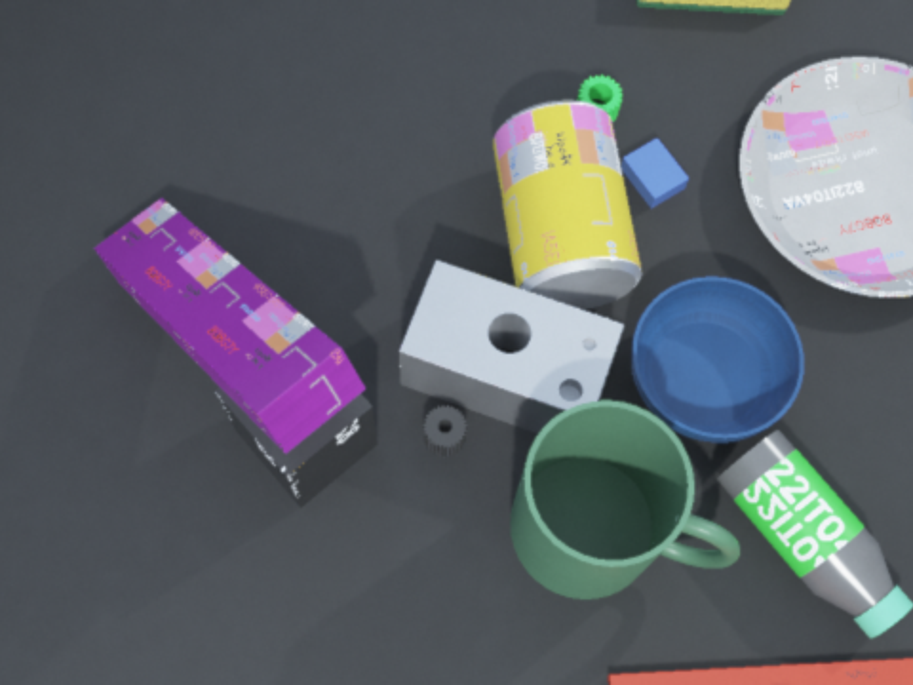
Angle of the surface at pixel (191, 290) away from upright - 57°
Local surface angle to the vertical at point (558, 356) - 90°
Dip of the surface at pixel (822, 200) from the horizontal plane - 0°
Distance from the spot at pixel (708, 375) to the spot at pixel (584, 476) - 98 mm
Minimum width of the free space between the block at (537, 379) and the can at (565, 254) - 6 mm
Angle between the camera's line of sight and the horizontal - 70°
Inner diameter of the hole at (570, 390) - 13 mm
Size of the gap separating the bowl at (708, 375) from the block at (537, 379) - 9 mm
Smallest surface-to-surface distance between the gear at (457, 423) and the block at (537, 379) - 8 mm
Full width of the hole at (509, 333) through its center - 25 mm
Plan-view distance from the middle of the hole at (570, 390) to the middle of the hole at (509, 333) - 47 mm
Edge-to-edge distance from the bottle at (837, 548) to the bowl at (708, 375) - 4 mm
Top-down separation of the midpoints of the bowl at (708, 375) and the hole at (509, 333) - 122 mm
